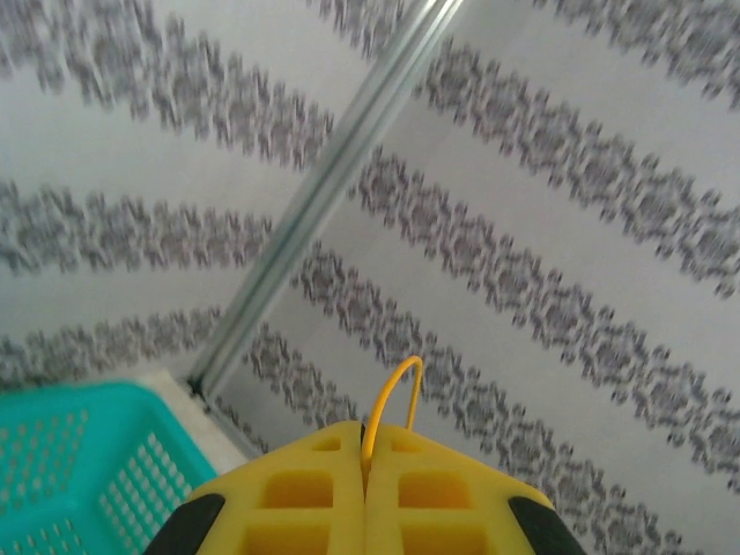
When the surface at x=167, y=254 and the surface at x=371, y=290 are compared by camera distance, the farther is the surface at x=371, y=290.
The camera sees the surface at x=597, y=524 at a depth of 458 millimetres.
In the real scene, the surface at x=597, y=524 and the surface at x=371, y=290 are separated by 338 millimetres, point to point.
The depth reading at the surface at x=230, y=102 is 367 millimetres.
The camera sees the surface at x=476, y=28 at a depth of 471 millimetres.
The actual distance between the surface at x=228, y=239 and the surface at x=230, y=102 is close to 161 millimetres.
